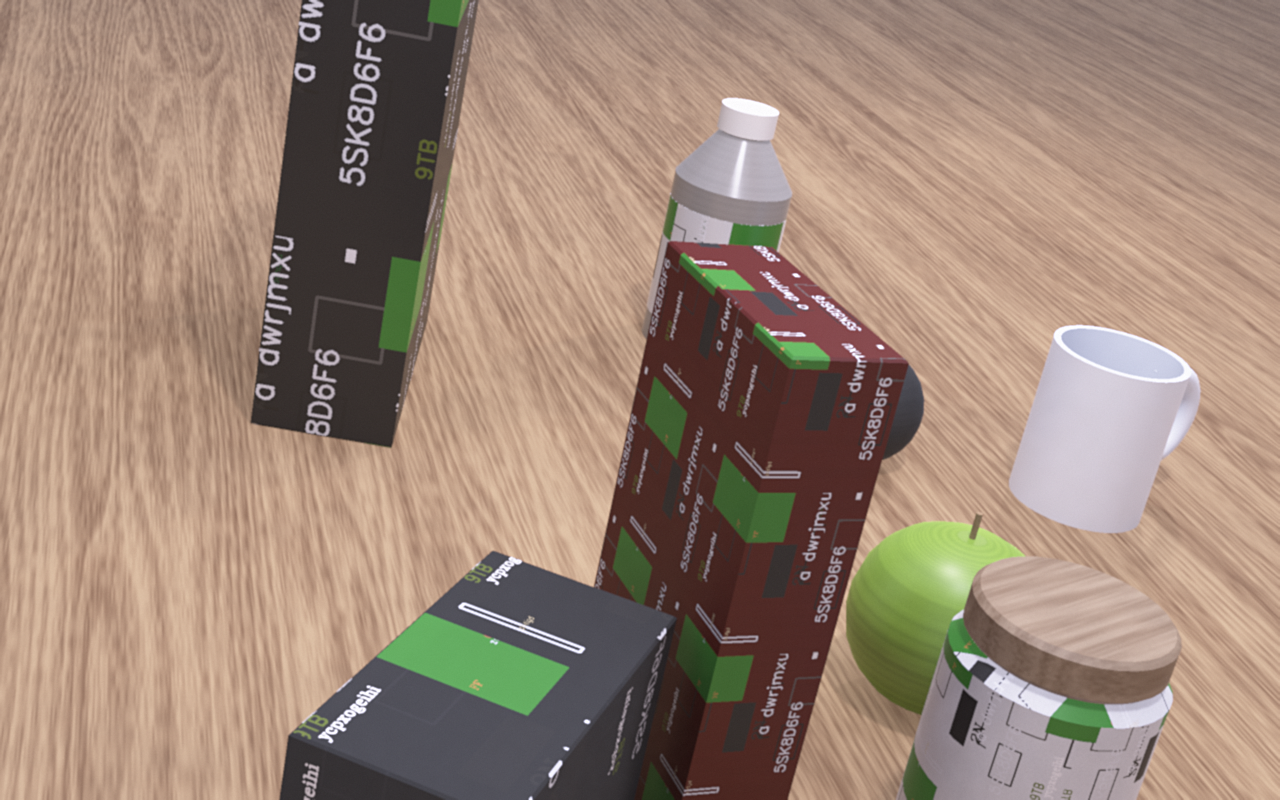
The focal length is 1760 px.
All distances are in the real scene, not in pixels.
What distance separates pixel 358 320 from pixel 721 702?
29.1 centimetres

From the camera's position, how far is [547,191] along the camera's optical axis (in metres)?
1.163

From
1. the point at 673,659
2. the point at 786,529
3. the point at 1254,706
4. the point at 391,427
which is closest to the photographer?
the point at 786,529

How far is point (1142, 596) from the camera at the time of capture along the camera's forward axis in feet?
1.825

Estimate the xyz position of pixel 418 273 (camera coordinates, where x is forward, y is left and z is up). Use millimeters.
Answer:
(737, 93, 53)

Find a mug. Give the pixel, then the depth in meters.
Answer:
(1102, 428), 0.815 meters

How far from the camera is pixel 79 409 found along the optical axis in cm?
74.4

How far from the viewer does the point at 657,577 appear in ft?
1.818

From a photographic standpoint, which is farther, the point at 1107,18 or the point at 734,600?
the point at 1107,18

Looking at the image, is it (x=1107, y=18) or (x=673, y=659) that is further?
(x=1107, y=18)

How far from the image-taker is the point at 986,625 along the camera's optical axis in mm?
529

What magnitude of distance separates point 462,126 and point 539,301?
13.25 inches

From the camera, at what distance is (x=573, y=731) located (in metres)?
0.464

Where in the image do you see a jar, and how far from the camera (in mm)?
(1045, 689), 519 mm

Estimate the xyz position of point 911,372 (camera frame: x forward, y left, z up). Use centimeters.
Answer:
(83.6, -12.9, 1.3)

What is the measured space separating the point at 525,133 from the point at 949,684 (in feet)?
2.669

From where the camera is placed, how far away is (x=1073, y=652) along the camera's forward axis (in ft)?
1.684

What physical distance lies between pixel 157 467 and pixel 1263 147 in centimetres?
138.7

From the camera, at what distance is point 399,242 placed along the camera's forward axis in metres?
0.731
